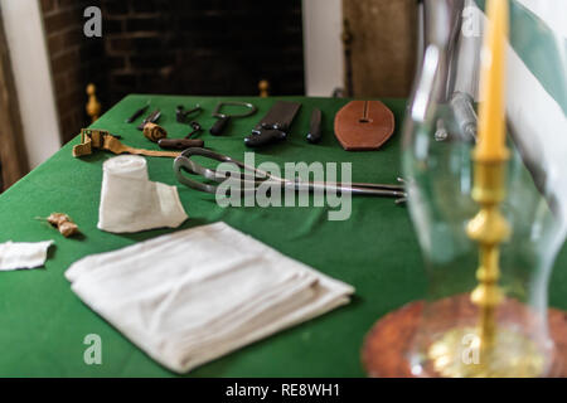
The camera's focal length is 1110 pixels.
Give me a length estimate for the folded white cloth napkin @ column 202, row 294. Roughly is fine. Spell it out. one foot
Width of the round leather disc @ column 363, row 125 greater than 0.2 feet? yes
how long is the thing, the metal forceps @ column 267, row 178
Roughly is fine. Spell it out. one foot
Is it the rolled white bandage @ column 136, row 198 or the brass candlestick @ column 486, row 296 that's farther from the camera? the rolled white bandage
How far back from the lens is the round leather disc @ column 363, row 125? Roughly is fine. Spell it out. six feet
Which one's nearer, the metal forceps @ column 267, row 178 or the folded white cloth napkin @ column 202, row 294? the folded white cloth napkin
